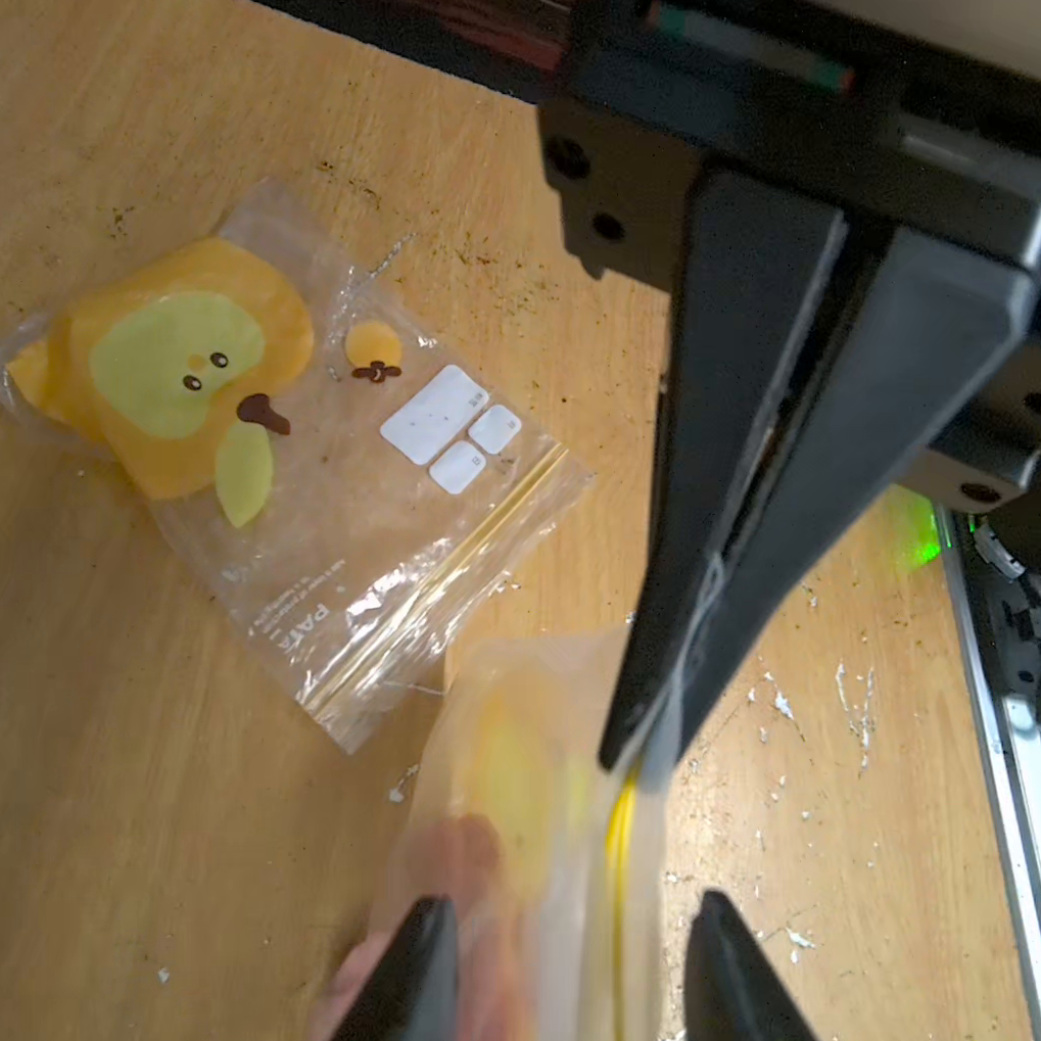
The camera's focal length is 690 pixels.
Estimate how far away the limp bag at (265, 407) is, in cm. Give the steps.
Actual size ≈ 20.5 cm
Edge pixels: (133, 274), (468, 612)
Size in pixels = sqrt((468 - 133)^2 + (612 - 274)^2) = 476 px
Depth = focal length * actual size / size in pixels = 690 * 20.5 / 476 = 29.7 cm
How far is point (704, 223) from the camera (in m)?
0.09
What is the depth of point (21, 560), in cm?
27.0
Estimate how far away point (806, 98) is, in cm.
9.1
